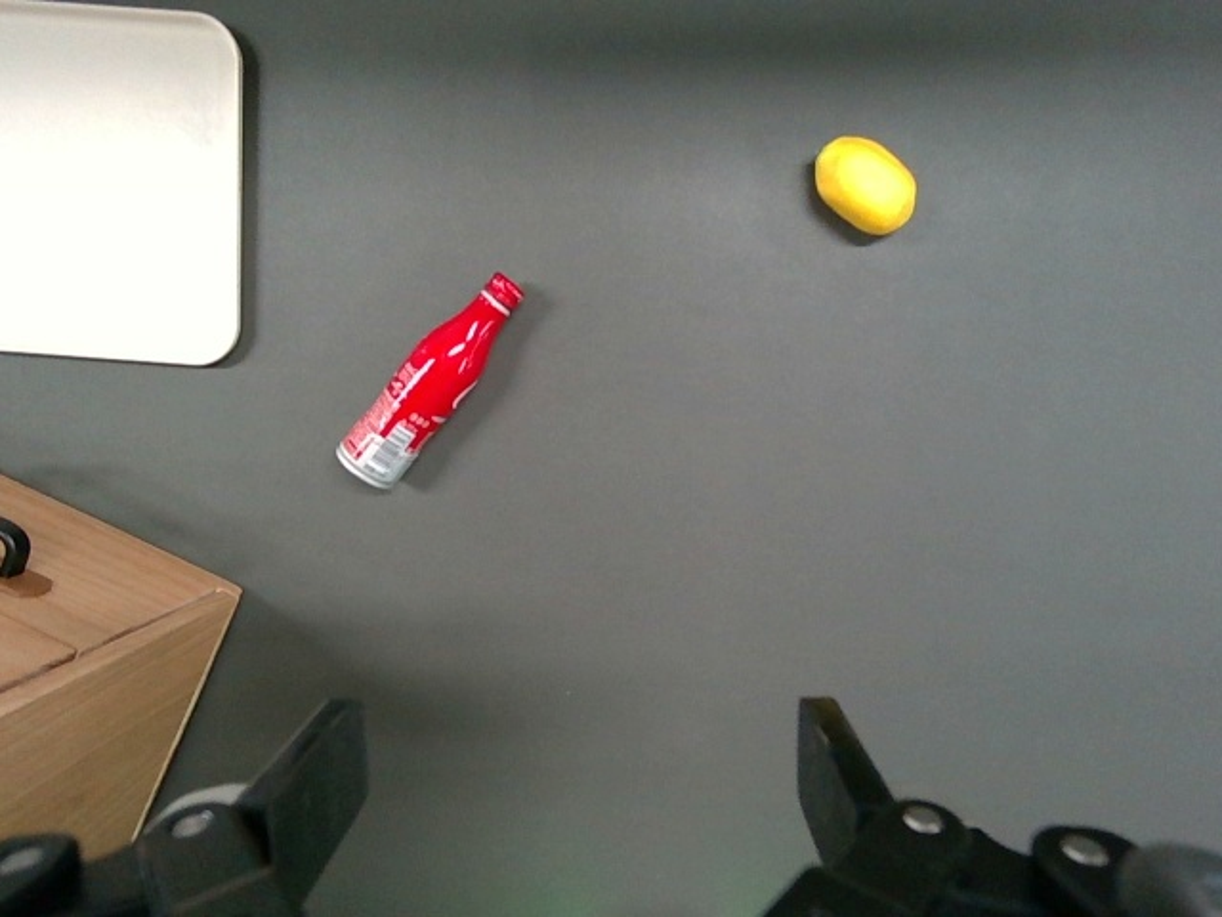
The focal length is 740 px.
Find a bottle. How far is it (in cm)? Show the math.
Pixel: (428, 383)
Edges: (357, 477), (512, 281)
Apparent span = √((512 - 357)² + (477 - 281)²) = 250 px
Real span ≈ 18.8 cm
Distance from the camera = focal length × real span / apparent span = 740 × 18.8 / 250 = 55.6 cm
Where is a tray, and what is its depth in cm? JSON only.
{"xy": [117, 182], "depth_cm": 57.5}
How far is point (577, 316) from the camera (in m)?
0.585
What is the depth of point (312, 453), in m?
0.598
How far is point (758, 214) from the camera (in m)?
0.574
